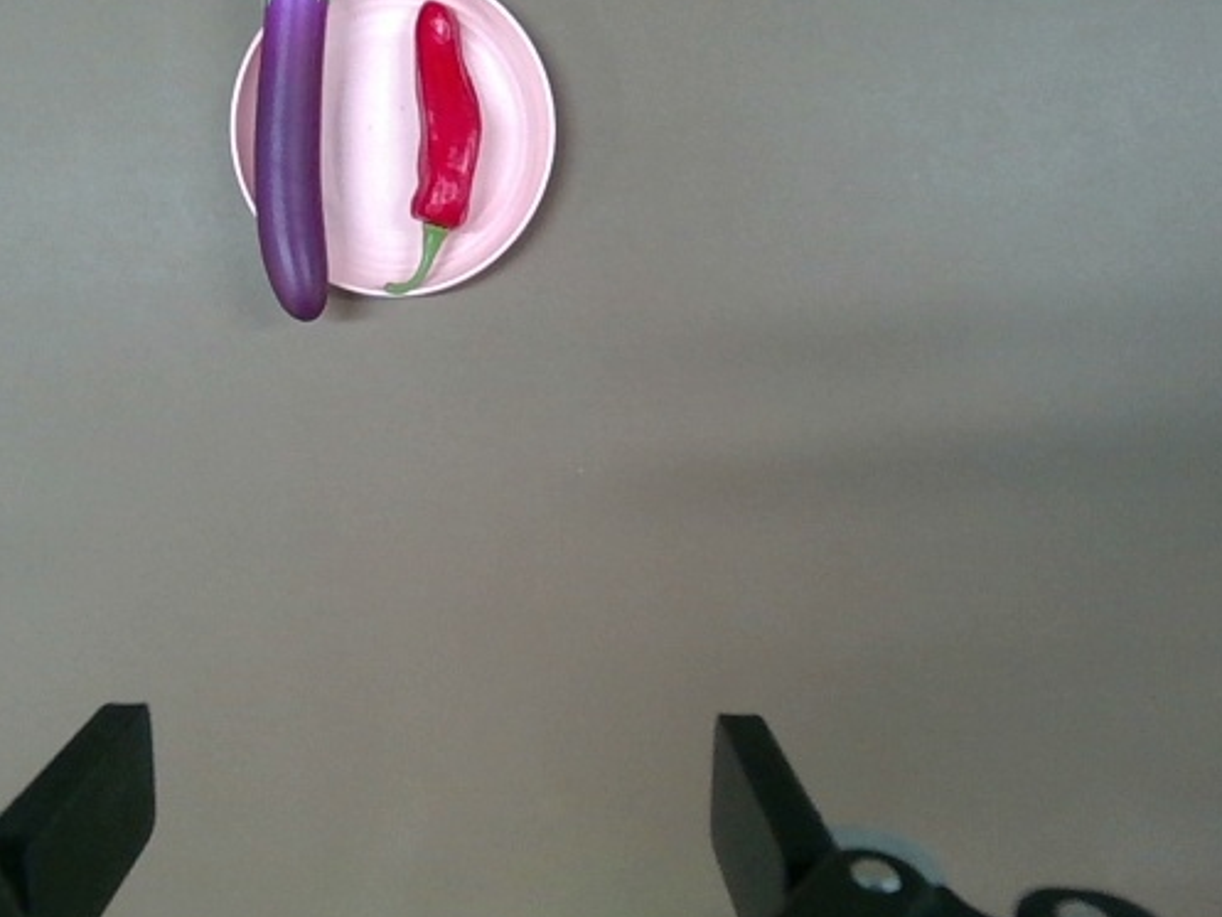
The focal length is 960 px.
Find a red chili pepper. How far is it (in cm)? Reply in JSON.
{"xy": [451, 114], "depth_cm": 56.1}
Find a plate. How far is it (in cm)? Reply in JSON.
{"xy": [370, 52], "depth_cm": 58.8}
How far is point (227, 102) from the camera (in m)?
0.601
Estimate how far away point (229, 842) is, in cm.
68.5
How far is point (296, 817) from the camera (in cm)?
68.0
